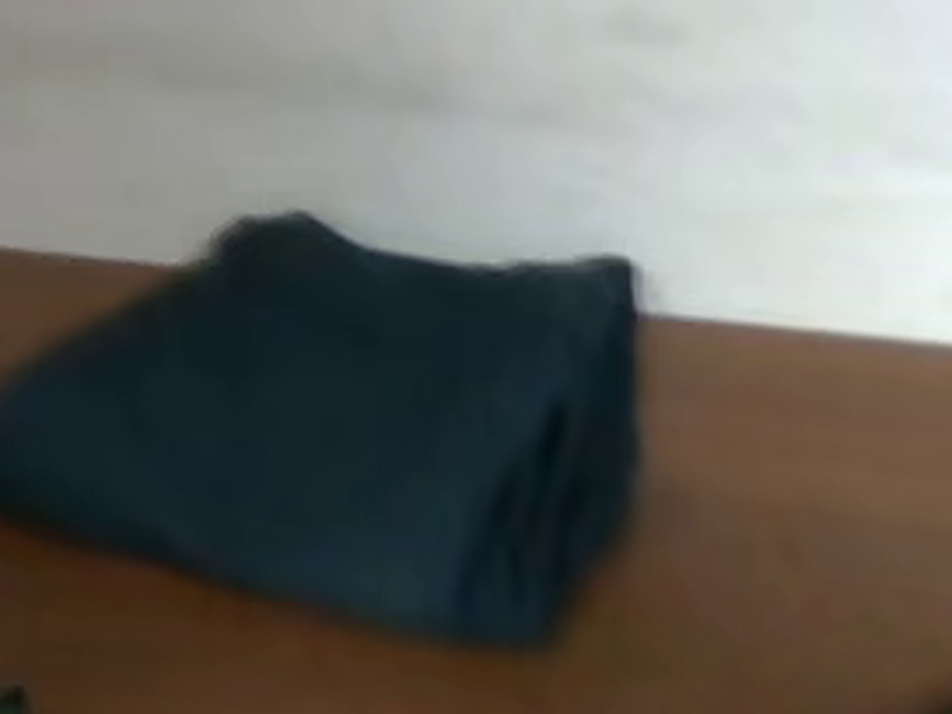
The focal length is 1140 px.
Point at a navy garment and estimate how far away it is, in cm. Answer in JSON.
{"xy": [334, 428], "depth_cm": 49.5}
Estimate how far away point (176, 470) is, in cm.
47.4
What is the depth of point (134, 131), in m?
0.650
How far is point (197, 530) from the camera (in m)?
0.461
